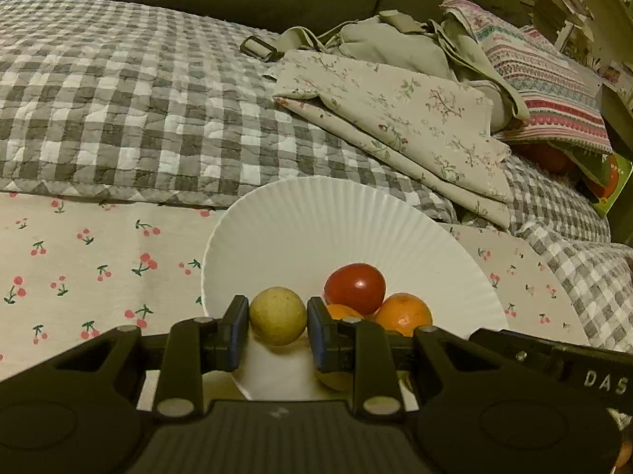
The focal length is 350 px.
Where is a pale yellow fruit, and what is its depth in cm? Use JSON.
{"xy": [276, 312], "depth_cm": 14.5}
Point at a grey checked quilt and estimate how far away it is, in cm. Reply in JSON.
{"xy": [80, 98], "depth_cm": 23.0}
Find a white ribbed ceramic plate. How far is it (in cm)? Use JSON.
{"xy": [289, 233], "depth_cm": 23.6}
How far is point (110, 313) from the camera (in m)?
0.177
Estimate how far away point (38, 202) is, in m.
0.212
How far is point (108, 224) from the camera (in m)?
0.220
